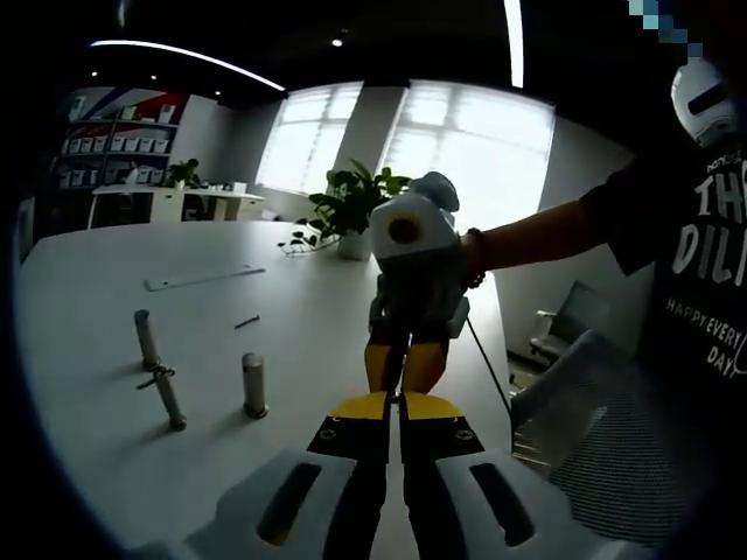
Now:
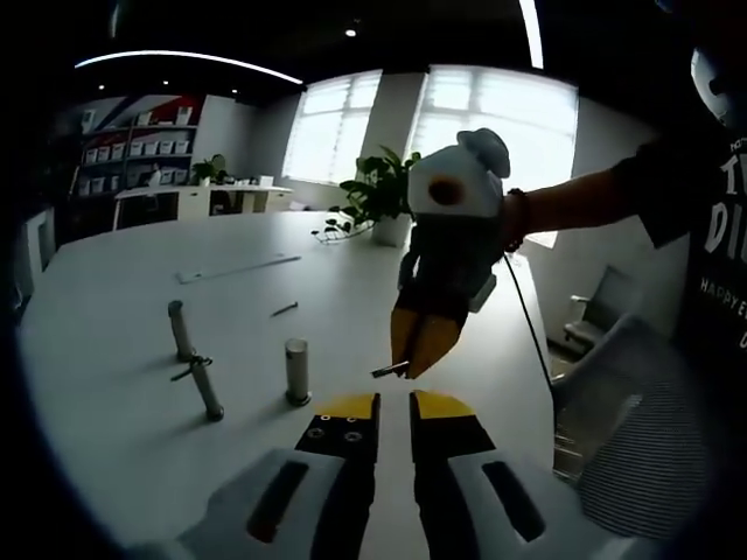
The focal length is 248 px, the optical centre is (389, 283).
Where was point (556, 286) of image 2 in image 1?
[521, 301]
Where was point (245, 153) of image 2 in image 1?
[222, 157]
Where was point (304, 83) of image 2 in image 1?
[285, 90]
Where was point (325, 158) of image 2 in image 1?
[298, 167]
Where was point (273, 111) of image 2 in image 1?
[253, 116]
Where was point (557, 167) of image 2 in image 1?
[527, 186]
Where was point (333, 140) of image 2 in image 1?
[308, 150]
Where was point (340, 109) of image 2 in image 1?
[318, 119]
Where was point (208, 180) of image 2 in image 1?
[183, 183]
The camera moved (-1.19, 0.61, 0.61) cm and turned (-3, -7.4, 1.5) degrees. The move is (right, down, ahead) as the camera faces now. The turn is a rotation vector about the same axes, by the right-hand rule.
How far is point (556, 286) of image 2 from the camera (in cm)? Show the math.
Same point in image 1: (521, 301)
Lens distortion: too large to triangulate
Depth ≈ 200.4 cm
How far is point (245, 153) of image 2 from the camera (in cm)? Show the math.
Same point in image 1: (222, 157)
Lens distortion: too large to triangulate
Depth ≈ 415.7 cm
